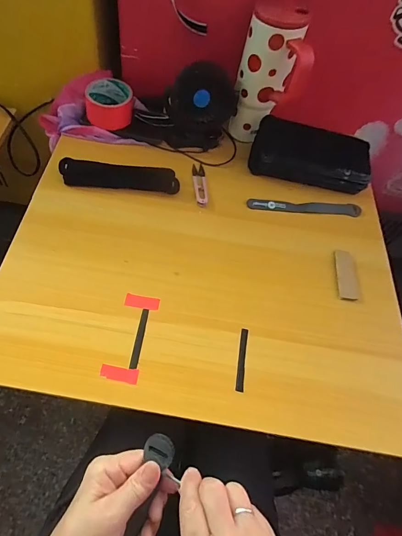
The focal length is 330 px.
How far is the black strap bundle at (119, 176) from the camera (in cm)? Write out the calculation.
Edge pixels: (58, 170), (180, 184)
True size ≈ 21.0 cm
Size in the image = √((180 - 58)² + (184 - 170)²) = 123 px
Depth = focal length × true size / size in the image = 330 × 21.0 / 123 = 56.3 cm
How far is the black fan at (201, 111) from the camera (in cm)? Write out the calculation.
Edge pixels: (204, 60), (204, 150)
True size ≈ 16.2 cm
Size in the image = 150 - 60 = 90 px
Depth = focal length × true size / size in the image = 330 × 16.2 / 90 = 59.4 cm
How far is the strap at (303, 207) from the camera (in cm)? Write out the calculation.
Edge pixels: (246, 205), (361, 211)
True size ≈ 20.0 cm
Size in the image = √((361 - 246)² + (211 - 205)²) = 115 px
Depth = focal length × true size / size in the image = 330 × 20.0 / 115 = 57.4 cm
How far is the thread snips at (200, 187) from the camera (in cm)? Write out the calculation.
Edge pixels: (198, 165), (204, 206)
True size ≈ 7.5 cm
Size in the image = √((204 - 198)² + (206 - 165)²) = 41 px
Depth = focal length × true size / size in the image = 330 × 7.5 / 41 = 60.4 cm
